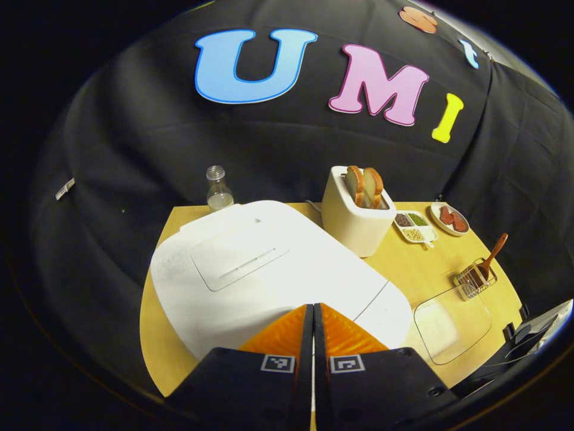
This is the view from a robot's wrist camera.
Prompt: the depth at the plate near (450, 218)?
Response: around 576 mm

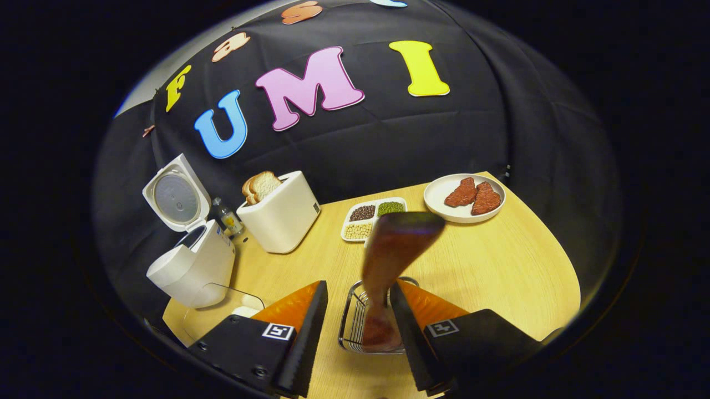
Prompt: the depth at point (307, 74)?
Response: around 446 mm

